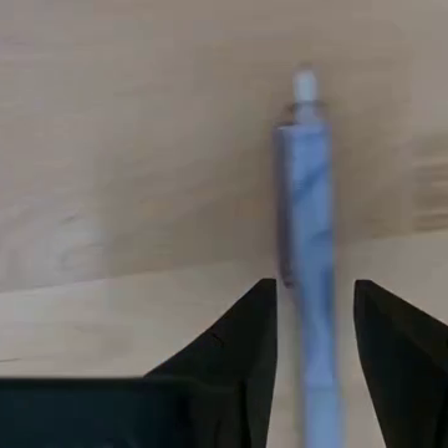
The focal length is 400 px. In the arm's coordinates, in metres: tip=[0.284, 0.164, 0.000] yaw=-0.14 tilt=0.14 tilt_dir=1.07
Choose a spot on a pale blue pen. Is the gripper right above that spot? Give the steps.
Pale blue pen: pixel (303, 213)
Going straight down, the gripper lands at: (311, 289)
Offset right in the image ≈ -0.002 m
Offset up in the image ≈ 0.022 m
Image right, in the arm's axes = (cos(yaw), sin(yaw)) = (cos(-0.14), sin(-0.14)) = (0.990, -0.140)
Image up, in the arm's axes = (-sin(yaw), cos(yaw)) = (0.140, 0.990)
Move = offset right × image right + offset up × image up = -0.002 × (0.990, -0.140) + 0.022 × (0.140, 0.990) = (0.001, 0.022) m
Goal = tip + move = (0.284, 0.164) + (0.001, 0.022) = (0.285, 0.186) m
Distance to move = √(0.001² + 0.022²) = 0.022 m
Lined up (within 0.02 m)? 0.022 ≥ 0.02, so no
